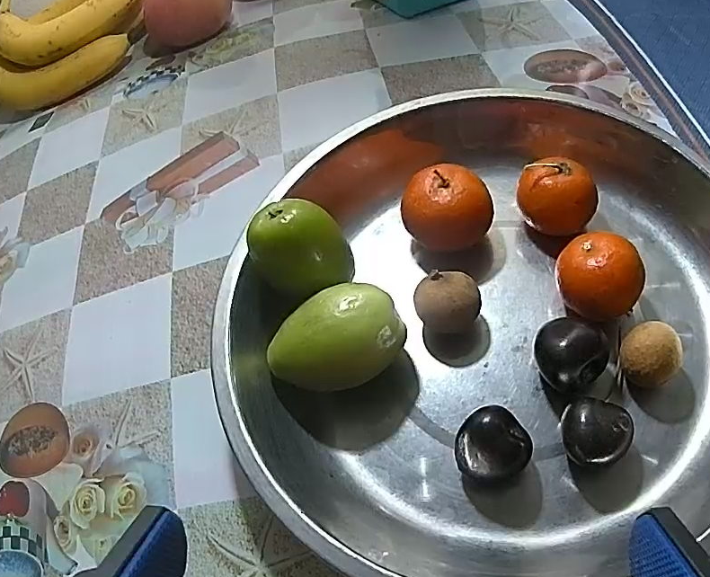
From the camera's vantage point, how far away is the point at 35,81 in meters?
0.405

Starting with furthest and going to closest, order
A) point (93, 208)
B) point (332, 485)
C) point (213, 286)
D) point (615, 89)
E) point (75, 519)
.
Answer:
point (93, 208), point (615, 89), point (213, 286), point (75, 519), point (332, 485)

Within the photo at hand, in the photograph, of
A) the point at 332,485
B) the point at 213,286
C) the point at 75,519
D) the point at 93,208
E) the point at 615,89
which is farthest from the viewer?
the point at 93,208

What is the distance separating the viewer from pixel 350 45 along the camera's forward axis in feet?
1.190

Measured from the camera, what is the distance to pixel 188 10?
0.381 m

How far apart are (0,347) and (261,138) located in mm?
202

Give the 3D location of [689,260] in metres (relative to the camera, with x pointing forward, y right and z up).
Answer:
(0.219, 0.152, 0.017)

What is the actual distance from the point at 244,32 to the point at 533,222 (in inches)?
11.74

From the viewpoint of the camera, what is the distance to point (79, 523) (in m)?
0.215

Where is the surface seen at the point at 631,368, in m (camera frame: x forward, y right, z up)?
(0.188, 0.104, -0.029)

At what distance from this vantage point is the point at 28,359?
0.272 metres

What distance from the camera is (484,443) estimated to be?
0.180m

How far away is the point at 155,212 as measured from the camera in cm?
30.8

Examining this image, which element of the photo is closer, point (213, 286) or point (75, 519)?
point (75, 519)

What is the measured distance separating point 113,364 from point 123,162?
155 mm

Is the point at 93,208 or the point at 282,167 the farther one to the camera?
the point at 93,208

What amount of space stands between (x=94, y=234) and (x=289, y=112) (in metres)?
0.140

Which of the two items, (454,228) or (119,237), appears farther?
(119,237)

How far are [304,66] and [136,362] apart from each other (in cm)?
22.4

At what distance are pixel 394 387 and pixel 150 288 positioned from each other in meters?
0.143

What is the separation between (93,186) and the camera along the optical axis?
1.115 ft

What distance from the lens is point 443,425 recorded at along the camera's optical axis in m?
0.207

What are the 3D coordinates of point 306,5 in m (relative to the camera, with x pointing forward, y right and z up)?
(0.414, -0.044, 0.235)
